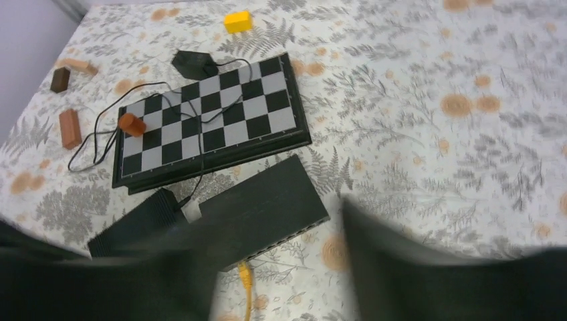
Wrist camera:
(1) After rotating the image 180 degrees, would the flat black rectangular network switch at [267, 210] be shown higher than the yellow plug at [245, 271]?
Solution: no
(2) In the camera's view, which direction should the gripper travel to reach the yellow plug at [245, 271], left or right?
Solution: left
